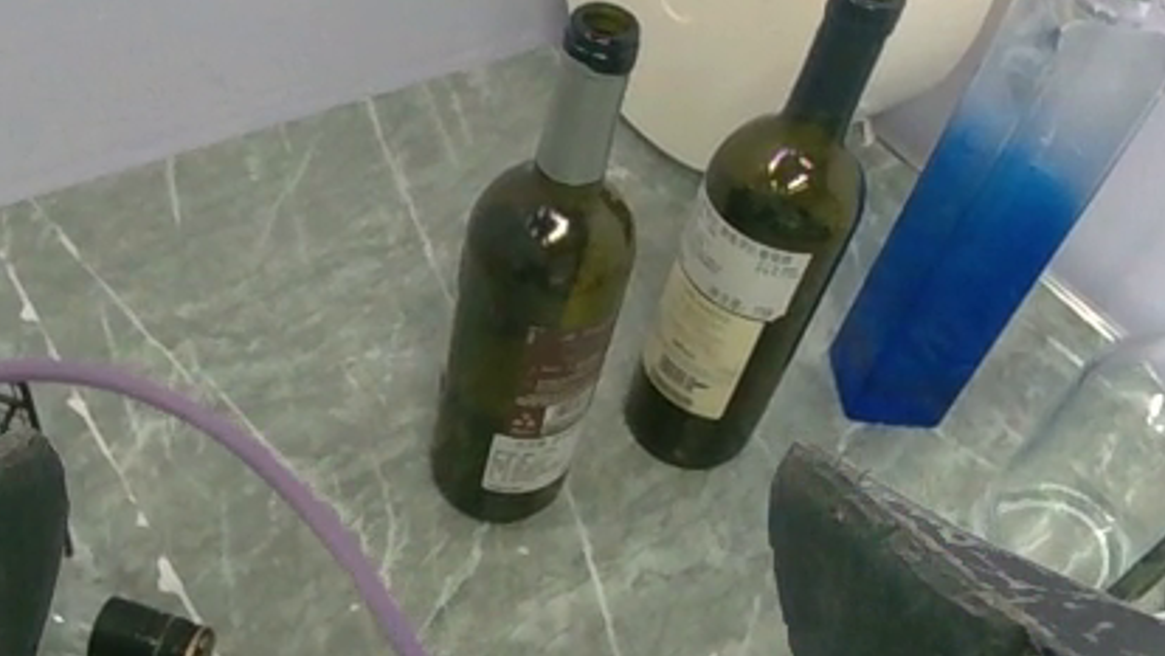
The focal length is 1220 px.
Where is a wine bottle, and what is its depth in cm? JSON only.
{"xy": [544, 257], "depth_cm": 50.5}
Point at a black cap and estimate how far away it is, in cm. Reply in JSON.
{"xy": [603, 32], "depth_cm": 44.7}
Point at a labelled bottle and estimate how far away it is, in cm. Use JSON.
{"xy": [1149, 454], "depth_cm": 56.6}
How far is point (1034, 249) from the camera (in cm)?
60.5
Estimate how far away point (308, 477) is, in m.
0.647
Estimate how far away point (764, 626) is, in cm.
62.0
